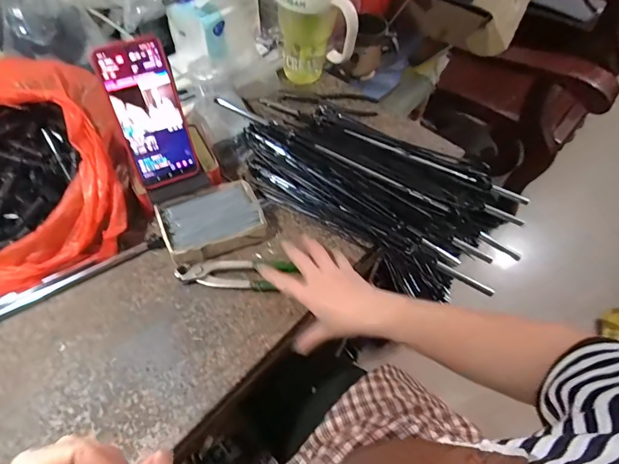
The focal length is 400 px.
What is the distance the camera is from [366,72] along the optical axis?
852 mm

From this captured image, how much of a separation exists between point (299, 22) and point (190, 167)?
328mm

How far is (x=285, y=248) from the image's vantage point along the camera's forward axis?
51.1cm

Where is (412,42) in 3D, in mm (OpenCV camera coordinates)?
(273, -506, 1105)

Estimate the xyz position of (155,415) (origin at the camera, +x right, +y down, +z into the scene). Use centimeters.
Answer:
(-16.2, 19.4, 41.2)

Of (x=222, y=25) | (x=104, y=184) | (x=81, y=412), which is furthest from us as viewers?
(x=222, y=25)

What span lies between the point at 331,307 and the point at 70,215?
12.61 inches

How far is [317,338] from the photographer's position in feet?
1.457

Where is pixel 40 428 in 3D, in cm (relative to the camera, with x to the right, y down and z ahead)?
(-27.3, 20.0, 39.1)

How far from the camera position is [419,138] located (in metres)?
0.697

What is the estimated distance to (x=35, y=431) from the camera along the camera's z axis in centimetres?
38.8

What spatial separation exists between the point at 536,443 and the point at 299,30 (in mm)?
654

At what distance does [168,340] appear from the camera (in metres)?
0.459

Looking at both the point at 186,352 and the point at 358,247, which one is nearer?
the point at 186,352

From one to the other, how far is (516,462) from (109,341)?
1.342ft

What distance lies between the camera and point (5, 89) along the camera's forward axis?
0.471 meters

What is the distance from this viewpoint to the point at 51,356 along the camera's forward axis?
17.08 inches

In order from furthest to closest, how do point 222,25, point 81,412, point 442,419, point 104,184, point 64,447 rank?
point 222,25
point 442,419
point 104,184
point 81,412
point 64,447

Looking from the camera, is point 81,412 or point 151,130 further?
point 151,130

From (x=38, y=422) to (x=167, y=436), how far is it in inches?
5.22

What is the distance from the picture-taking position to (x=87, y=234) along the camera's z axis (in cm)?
46.1

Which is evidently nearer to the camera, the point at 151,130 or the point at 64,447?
the point at 64,447

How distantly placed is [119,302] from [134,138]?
0.199 m
